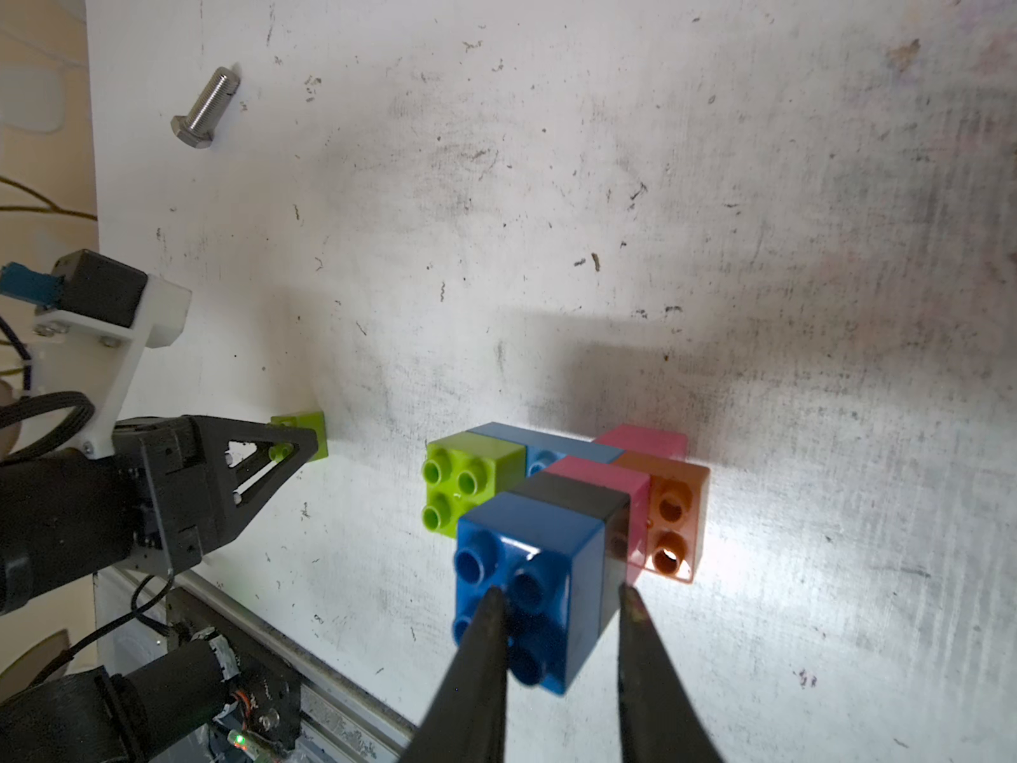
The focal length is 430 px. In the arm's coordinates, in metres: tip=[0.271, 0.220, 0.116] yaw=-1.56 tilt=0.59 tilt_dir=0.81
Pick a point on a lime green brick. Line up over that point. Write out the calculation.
Lime green brick: at (475, 465)
Where the gripper would land: (566, 616)
Error right in the image ≈ -0.062 m
Error up in the image ≈ 0.014 m
Image right, in the arm's axes = (cos(yaw), sin(yaw)) = (cos(-1.56), sin(-1.56)) = (0.011, -1.000)
Image up, in the arm's axes = (-sin(yaw), cos(yaw)) = (1.000, 0.011)
Move = error right * image right + error up * image up = -0.062 * (0.011, -1.000) + 0.014 * (1.000, 0.011) = (0.013, 0.062) m
New position = tip + move = (0.271, 0.220) + (0.013, 0.062) = (0.284, 0.282) m
Distance to move = sqrt(0.013^2 + 0.062^2) = 0.063 m
Lined up before the move (within 0.02 m)? 0.063 >= 0.02, so no
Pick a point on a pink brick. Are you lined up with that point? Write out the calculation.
Pink brick: at (662, 443)
Where the gripper would land: (566, 616)
Error right in the image ≈ -0.002 m
Error up in the image ≈ 0.018 m
Image right, in the arm's axes = (cos(yaw), sin(yaw)) = (cos(-1.56), sin(-1.56)) = (0.011, -1.000)
Image up, in the arm's axes = (-sin(yaw), cos(yaw)) = (1.000, 0.011)
Move = error right * image right + error up * image up = -0.002 * (0.011, -1.000) + 0.018 * (1.000, 0.011) = (0.018, 0.002) m
New position = tip + move = (0.271, 0.220) + (0.018, 0.002) = (0.289, 0.222) m
Distance to move = sqrt(0.018^2 + 0.002^2) = 0.018 m
Lined up (within 0.02 m)? 0.018 < 0.02, so yes
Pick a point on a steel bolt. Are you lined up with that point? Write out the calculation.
Steel bolt: at (196, 125)
Where the gripper would land: (566, 616)
Error right in the image ≈ -0.375 m
Error up in the image ≈ 0.214 m
Image right, in the arm's axes = (cos(yaw), sin(yaw)) = (cos(-1.56), sin(-1.56)) = (0.011, -1.000)
Image up, in the arm's axes = (-sin(yaw), cos(yaw)) = (1.000, 0.011)
Move = error right * image right + error up * image up = -0.375 * (0.011, -1.000) + 0.214 * (1.000, 0.011) = (0.210, 0.377) m
New position = tip + move = (0.271, 0.220) + (0.210, 0.377) = (0.481, 0.597) m
Distance to move = sqrt(0.210^2 + 0.377^2) = 0.432 m
Lined up (within 0.02 m)? 0.432 >= 0.02, so no
